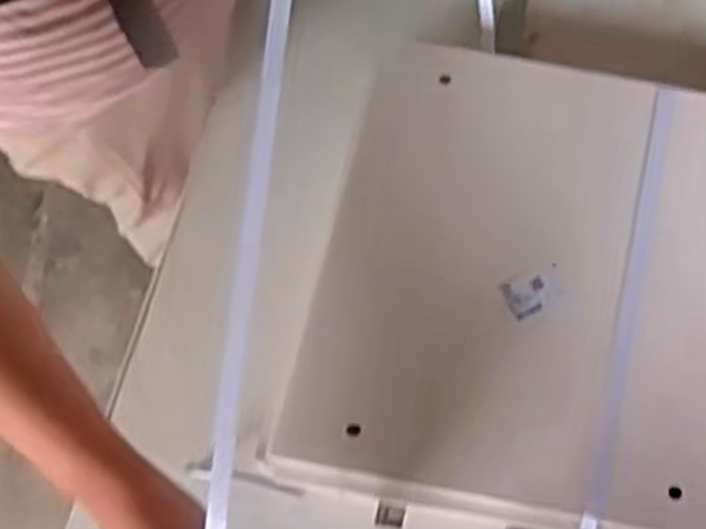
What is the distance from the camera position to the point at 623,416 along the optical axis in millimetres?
775

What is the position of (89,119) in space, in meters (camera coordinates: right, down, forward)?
(-0.214, -0.122, 0.920)

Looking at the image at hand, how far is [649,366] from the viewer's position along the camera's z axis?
0.78 m

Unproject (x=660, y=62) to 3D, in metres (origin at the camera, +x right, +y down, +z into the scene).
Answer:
(0.305, -0.202, 0.955)

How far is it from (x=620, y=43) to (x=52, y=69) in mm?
511

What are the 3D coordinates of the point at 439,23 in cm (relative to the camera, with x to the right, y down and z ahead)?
(8.9, -23.4, 98.2)

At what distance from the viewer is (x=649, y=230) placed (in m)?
0.81

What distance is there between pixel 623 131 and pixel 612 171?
0.130 ft

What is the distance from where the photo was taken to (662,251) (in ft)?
2.64

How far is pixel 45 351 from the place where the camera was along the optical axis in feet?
2.32

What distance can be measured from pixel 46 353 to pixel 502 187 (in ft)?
1.25

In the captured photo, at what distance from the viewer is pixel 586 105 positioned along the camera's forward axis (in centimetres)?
86.8

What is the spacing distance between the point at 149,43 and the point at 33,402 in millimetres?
317

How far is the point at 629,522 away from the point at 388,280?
11.37 inches

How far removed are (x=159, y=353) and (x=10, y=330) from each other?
0.25m

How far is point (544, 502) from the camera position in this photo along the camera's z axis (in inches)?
31.04

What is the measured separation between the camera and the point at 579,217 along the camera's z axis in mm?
837

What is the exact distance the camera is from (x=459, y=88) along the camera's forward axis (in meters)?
0.89
